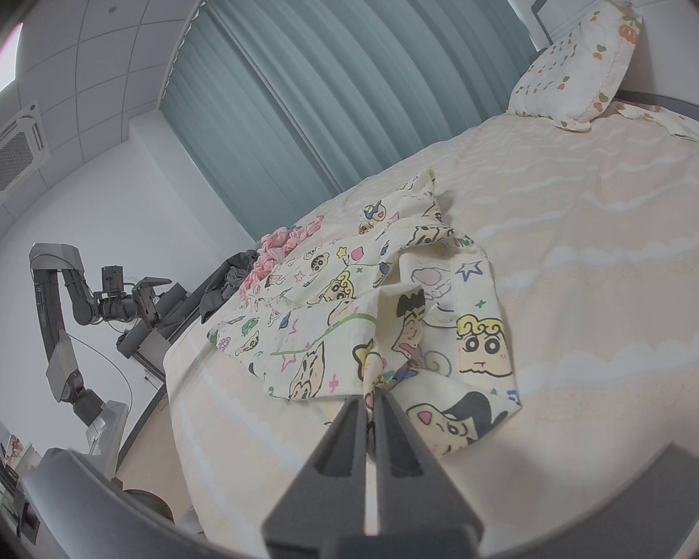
- Could you check if the point at x=356, y=127 is closer to the camera than 1m? True or false?
- False.
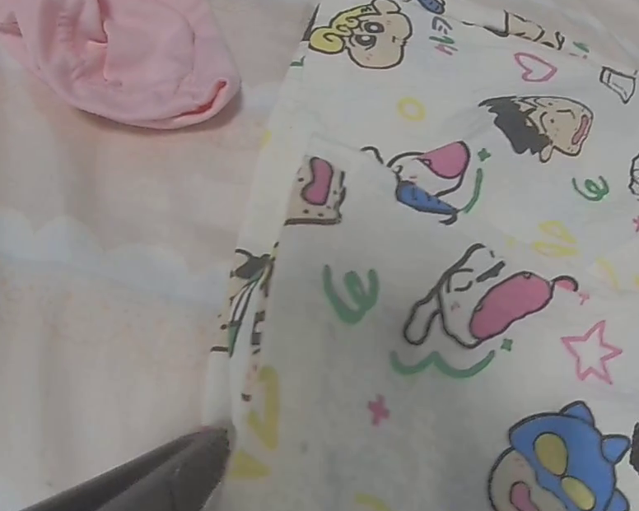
- Could you check if the point at x=429, y=476 is closer to the camera than 0.2m? True or false?
- True.
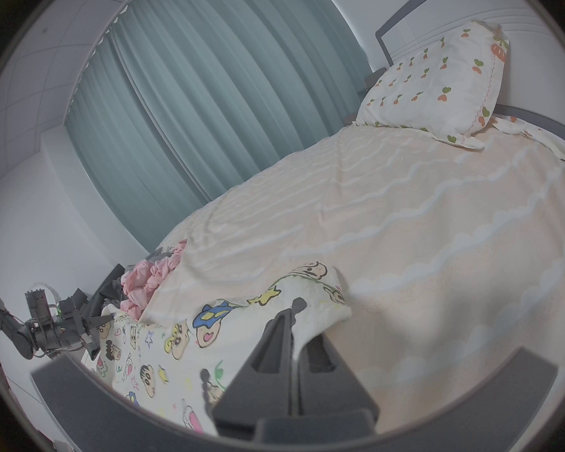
- Could you check if the point at x=146, y=243 is closer to the camera than 0.88m? True or false?
- False.
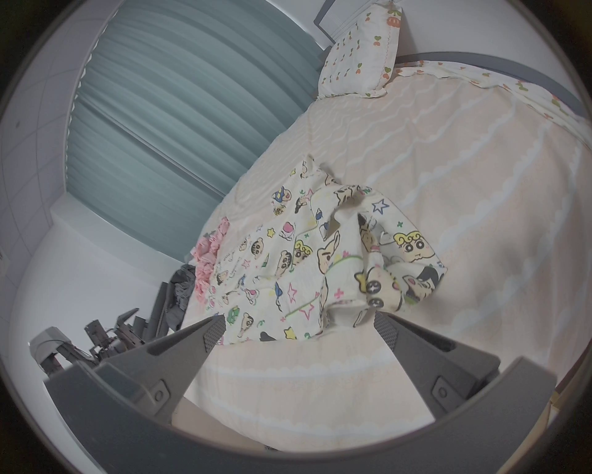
- Could you check if the point at x=285, y=116 is closer to the camera than 0.9m? True or false?
- False.
